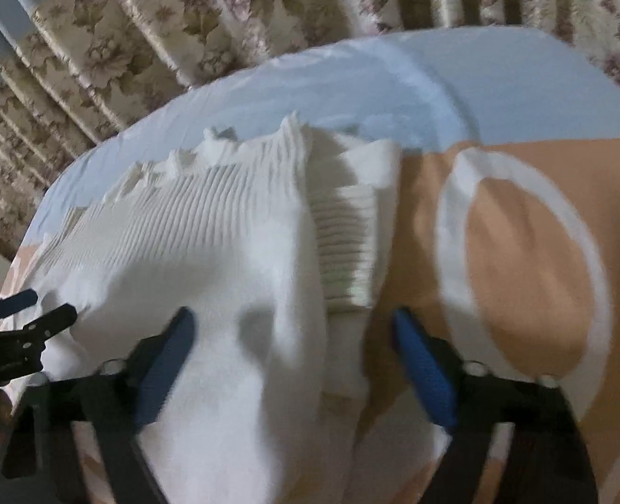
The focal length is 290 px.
[request] depth of the ribbed cuff @ (345,253)
(Unit: centimeters) No need to be exact. Format: JSON
[reply] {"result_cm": 13}
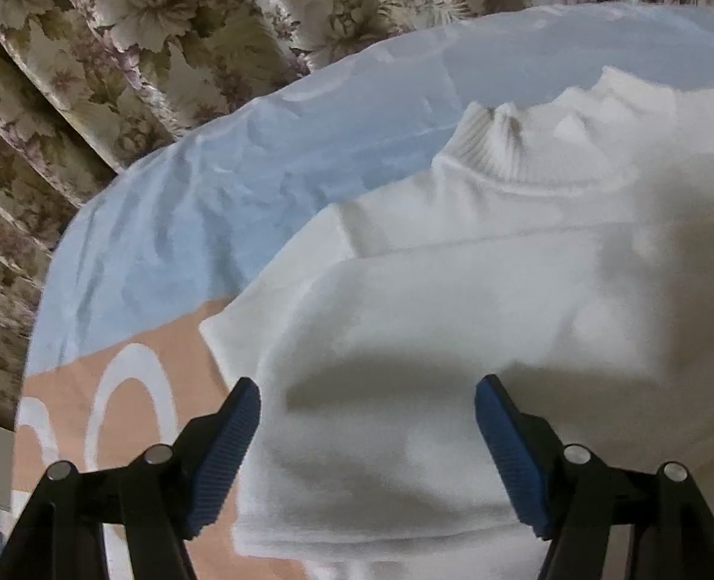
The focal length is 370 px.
[request] depth of the bed sheet @ (243,173)
(Unit: centimeters) No need to be exact. Format: JSON
[reply] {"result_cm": 27}
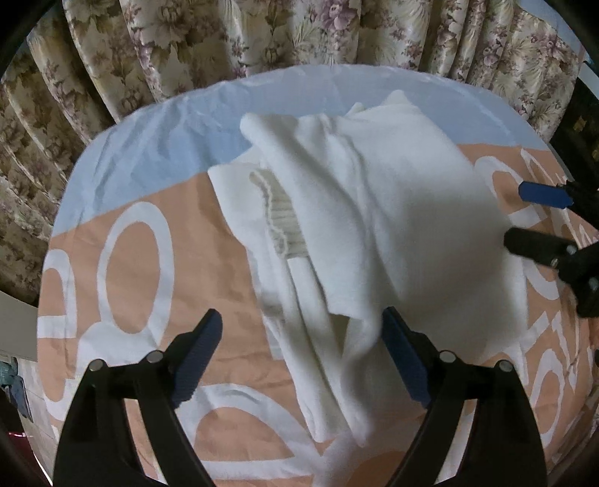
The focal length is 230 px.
[request] depth of the white garment @ (393,210)
(Unit: centimeters) No need to be exact. Format: JSON
[reply] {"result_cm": 13}
